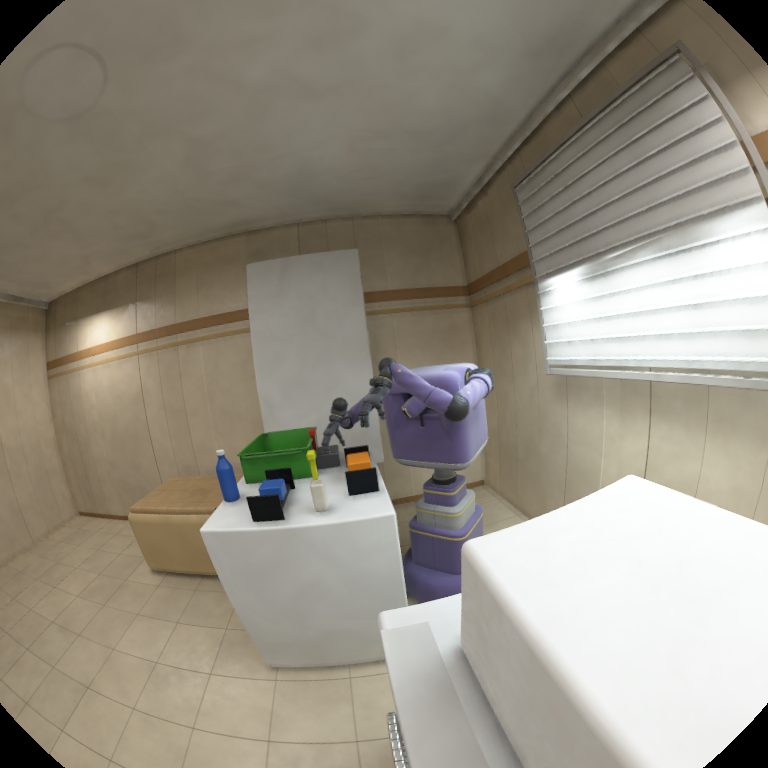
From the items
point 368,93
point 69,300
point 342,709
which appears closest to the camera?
point 342,709

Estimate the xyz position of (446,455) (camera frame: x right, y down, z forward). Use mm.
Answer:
(272, 311, 1264)

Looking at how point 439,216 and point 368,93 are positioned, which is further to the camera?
point 439,216

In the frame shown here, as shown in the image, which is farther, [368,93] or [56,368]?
[56,368]

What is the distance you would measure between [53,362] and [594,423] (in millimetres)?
5103

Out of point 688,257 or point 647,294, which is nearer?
point 688,257

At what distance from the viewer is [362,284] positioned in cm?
250.8

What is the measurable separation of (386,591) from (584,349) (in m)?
1.34

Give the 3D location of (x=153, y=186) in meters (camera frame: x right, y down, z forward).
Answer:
(-1.498, -1.283, 1.243)

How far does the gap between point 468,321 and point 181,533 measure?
290.4 cm

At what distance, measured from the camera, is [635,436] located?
103.5 centimetres

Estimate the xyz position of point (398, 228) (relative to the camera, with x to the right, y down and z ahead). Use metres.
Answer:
(0.134, -1.432, 2.519)

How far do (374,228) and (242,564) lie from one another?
8.725 feet

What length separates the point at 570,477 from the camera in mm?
1533

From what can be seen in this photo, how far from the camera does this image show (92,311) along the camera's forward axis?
2087 mm

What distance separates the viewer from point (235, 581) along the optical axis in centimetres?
86.4

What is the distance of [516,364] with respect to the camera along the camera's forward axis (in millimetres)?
2058

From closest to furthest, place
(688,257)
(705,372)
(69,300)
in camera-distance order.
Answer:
1. (688,257)
2. (705,372)
3. (69,300)

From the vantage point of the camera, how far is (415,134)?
137.0 cm

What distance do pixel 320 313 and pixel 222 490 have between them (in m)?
1.59

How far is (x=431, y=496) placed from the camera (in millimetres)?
1451

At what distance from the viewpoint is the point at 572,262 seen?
3.695ft

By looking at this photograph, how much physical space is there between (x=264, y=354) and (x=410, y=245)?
160.1cm
